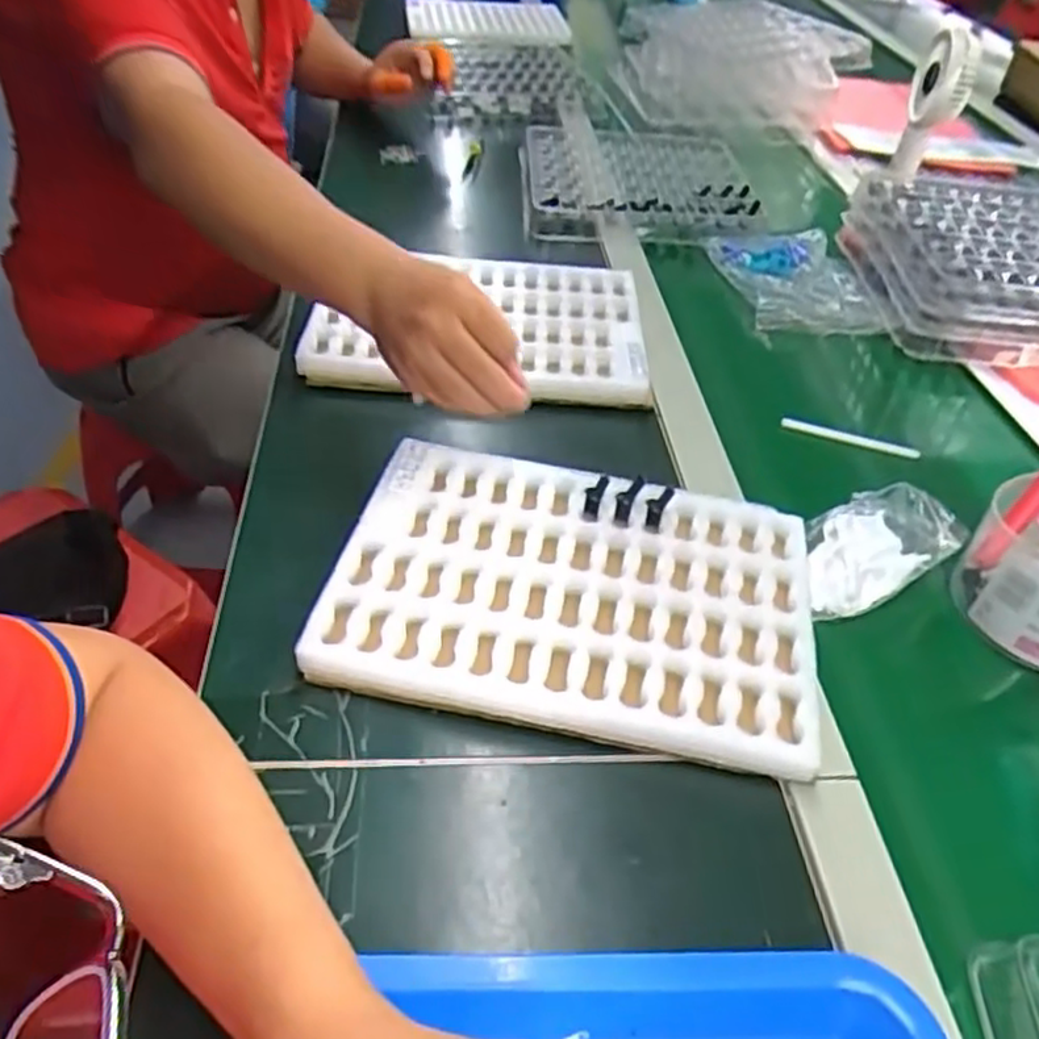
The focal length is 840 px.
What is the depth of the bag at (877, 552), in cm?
54.9
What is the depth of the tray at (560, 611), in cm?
50.0
